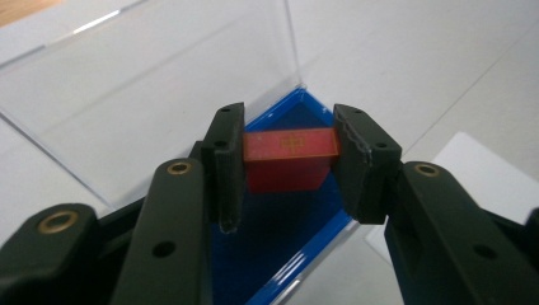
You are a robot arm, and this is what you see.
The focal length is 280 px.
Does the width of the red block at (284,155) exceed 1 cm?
yes
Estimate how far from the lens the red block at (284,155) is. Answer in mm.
93 mm
